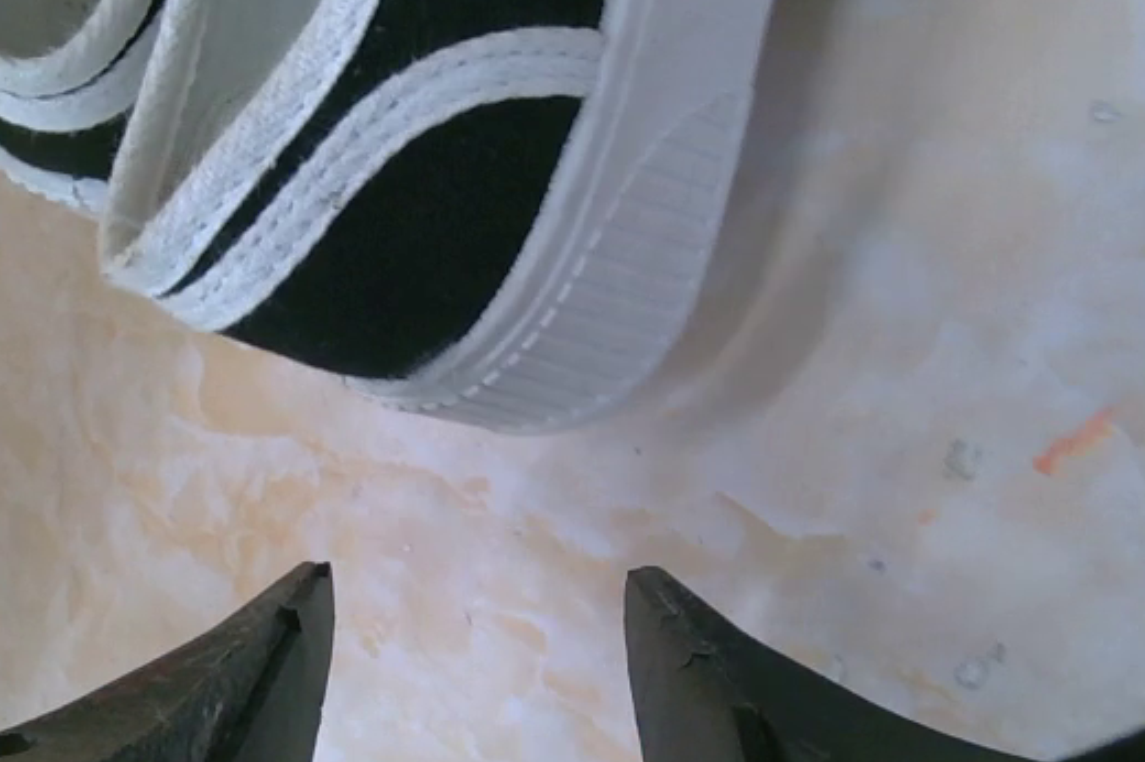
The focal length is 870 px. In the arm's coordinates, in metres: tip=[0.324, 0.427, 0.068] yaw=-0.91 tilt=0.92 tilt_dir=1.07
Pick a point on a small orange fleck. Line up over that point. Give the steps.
Small orange fleck: pixel (1093, 432)
Going straight down, the gripper lands at: (586, 544)
Error right in the image ≈ 0.094 m
Error up in the image ≈ 0.026 m
Image right, in the arm's axes = (cos(yaw), sin(yaw)) = (cos(-0.91), sin(-0.91)) = (0.614, -0.790)
Image up, in the arm's axes = (-sin(yaw), cos(yaw)) = (0.790, 0.614)
Move = error right × image right + error up × image up = 0.094 × (0.614, -0.790) + 0.026 × (0.790, 0.614) = (0.078, -0.058) m
Target = tip + move = (0.324, 0.427) + (0.078, -0.058) = (0.402, 0.369) m
Length of the move = √(0.078² + (-0.058)²) = 0.097 m
Already lined up (within 0.02 m)? 0.097 ≥ 0.02, so no
